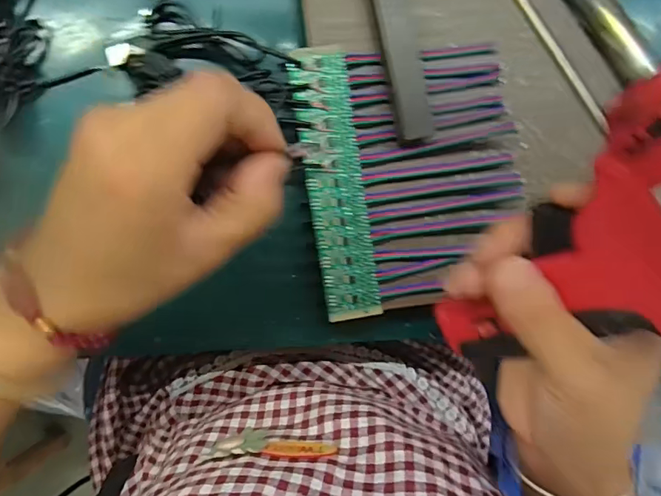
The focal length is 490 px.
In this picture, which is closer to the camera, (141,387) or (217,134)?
(217,134)

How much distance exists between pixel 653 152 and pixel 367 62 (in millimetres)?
179

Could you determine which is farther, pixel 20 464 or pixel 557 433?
pixel 20 464

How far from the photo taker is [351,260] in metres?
0.306

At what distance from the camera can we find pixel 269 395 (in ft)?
1.065

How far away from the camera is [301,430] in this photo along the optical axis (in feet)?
0.965

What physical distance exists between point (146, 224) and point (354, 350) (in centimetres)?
26.4

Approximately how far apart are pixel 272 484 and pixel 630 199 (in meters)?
0.194

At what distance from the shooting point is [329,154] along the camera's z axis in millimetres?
299

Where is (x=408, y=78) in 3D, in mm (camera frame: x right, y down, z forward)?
(46, -99, 289)

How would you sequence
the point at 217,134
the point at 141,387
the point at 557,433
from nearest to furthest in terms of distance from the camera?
the point at 217,134
the point at 557,433
the point at 141,387

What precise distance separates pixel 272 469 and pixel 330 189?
0.523 ft

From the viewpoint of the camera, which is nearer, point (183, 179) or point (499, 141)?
point (183, 179)

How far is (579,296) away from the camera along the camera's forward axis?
8.00 inches

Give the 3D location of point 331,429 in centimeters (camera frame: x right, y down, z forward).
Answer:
(0.1, 10.6, 28.8)

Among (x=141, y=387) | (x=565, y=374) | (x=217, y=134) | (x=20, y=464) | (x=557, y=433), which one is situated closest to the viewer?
(x=217, y=134)

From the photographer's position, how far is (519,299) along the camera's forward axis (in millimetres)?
205

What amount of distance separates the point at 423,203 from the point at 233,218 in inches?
6.08

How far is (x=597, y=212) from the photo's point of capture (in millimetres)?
184

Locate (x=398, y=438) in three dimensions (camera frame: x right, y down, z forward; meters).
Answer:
(0.037, 0.104, 0.270)

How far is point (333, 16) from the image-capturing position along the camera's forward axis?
0.298 metres

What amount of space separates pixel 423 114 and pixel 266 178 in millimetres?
138

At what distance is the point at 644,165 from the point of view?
166 millimetres
